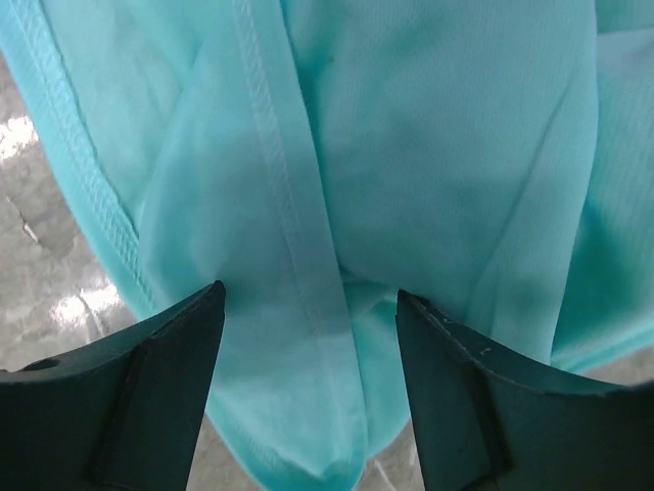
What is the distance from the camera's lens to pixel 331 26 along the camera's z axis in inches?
4.52

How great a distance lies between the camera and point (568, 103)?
116mm

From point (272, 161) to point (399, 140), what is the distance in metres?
0.040

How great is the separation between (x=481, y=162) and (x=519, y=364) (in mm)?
67

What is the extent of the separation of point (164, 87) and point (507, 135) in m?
0.113

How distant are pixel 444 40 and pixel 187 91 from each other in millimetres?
78

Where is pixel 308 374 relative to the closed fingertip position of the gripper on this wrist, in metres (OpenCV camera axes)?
(-0.002, 0.036, 0.020)

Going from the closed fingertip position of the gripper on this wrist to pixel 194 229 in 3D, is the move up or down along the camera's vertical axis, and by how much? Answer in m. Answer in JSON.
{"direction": "up", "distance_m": 0.024}

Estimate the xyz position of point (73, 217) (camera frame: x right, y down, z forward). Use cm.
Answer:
(-9.2, -1.1, 14.5)

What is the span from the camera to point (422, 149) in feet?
0.406

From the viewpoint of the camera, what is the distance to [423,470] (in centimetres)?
10.9

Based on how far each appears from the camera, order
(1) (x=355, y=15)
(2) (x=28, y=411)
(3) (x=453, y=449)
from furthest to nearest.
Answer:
(1) (x=355, y=15) → (3) (x=453, y=449) → (2) (x=28, y=411)

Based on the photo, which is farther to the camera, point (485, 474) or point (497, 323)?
point (497, 323)

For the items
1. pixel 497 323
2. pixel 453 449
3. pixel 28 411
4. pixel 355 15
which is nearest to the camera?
pixel 28 411

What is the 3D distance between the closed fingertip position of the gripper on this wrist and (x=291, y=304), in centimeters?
0.8

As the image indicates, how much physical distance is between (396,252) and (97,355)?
9.3 cm

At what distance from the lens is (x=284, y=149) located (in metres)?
0.126

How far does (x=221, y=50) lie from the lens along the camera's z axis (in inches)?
4.62

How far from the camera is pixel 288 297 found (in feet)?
0.490

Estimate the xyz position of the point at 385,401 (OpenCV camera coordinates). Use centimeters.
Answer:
(2.8, 7.2, 18.6)

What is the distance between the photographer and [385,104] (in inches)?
4.74

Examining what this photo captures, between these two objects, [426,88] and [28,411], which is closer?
[28,411]

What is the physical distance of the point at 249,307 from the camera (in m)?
0.151

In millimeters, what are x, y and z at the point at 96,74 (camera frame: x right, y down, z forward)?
(-76, -57, 130)

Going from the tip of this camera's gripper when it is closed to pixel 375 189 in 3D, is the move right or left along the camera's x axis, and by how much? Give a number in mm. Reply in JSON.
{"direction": "right", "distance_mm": 22}

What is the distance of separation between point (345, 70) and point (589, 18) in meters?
0.067

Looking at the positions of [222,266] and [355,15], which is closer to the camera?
[355,15]
